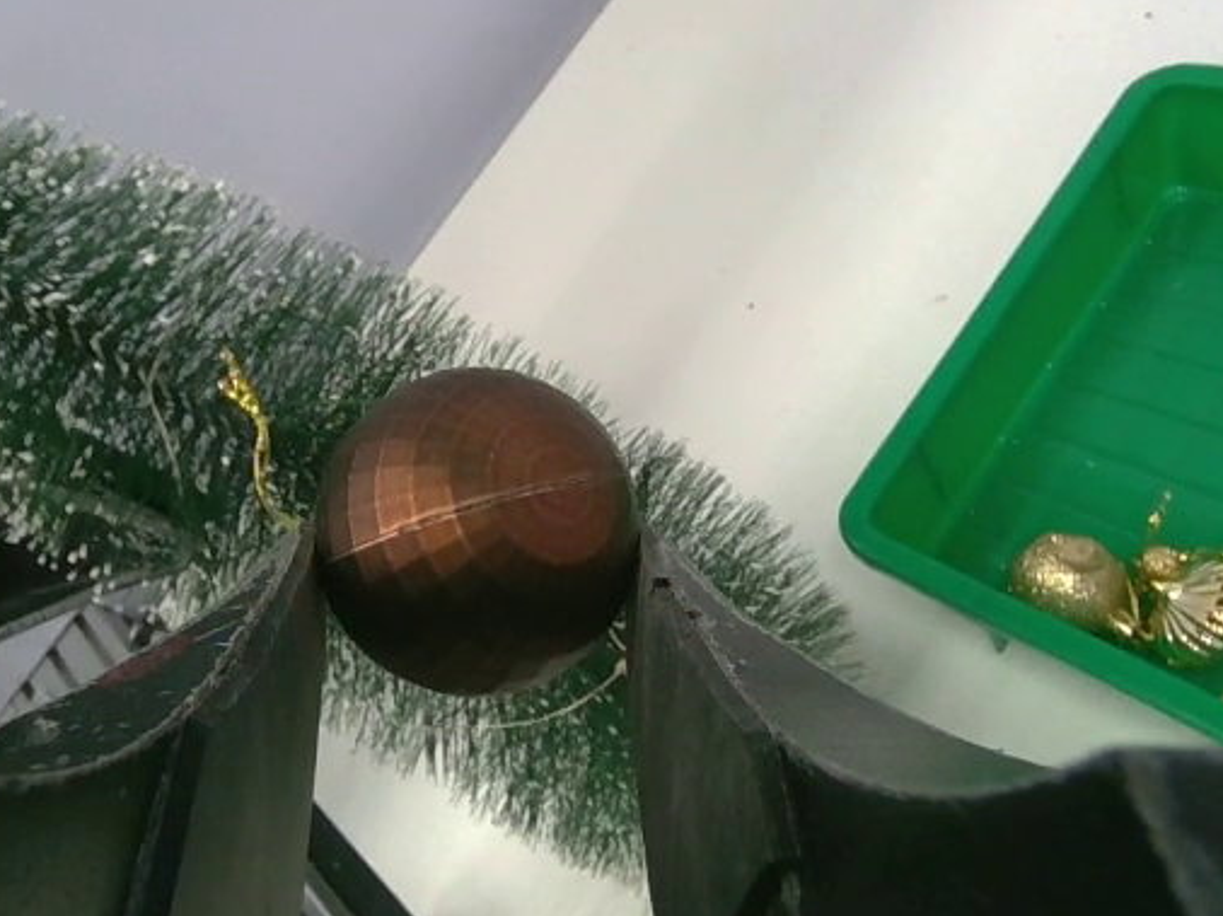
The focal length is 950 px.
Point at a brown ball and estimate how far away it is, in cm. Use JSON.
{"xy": [474, 528], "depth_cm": 12.7}
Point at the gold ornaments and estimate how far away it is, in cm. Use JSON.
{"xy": [1151, 595], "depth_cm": 33.6}
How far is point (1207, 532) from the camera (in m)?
0.348
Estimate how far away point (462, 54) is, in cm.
75.3
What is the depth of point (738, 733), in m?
0.078
